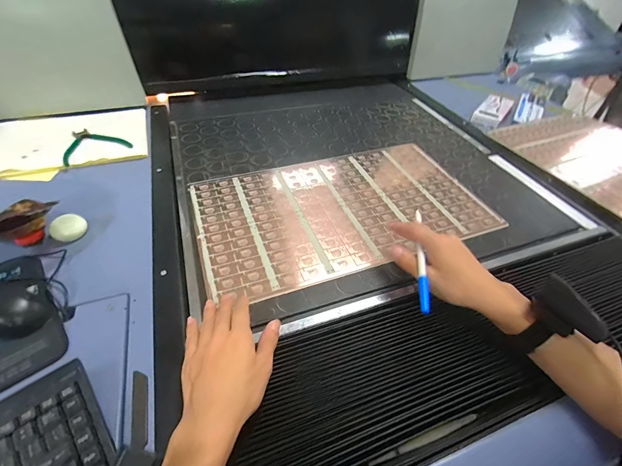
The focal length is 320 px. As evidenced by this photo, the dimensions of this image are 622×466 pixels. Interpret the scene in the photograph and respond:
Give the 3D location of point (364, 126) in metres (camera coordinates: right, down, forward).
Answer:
(0.137, -0.269, 0.802)

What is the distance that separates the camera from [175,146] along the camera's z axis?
700 millimetres

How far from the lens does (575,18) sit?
1786mm

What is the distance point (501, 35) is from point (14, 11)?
4.471 feet

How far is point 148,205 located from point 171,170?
4.17 inches

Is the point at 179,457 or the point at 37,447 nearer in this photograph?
the point at 179,457

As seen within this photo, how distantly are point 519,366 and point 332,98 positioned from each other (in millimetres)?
785

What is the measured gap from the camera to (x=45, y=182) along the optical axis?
600mm

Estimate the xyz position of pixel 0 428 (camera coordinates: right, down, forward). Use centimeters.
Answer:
(-28.4, 18.0, 29.4)

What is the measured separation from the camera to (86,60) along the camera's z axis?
2.838ft

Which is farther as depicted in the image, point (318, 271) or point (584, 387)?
point (318, 271)

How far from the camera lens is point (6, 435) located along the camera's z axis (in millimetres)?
291

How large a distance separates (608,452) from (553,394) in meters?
0.069

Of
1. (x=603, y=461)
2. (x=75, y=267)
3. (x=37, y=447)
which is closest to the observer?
(x=37, y=447)

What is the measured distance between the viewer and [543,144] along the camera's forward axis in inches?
28.98

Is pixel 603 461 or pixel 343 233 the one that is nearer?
pixel 603 461

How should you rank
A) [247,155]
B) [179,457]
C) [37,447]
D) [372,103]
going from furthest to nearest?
1. [372,103]
2. [247,155]
3. [37,447]
4. [179,457]

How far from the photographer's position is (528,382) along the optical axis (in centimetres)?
35.1

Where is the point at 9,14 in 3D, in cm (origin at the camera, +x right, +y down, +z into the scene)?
(-68.0, -49.4, 74.4)

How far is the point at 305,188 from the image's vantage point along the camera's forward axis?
0.613 meters

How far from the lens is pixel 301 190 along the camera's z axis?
610mm

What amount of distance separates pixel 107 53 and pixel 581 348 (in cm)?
117.8

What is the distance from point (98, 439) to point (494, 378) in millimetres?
416
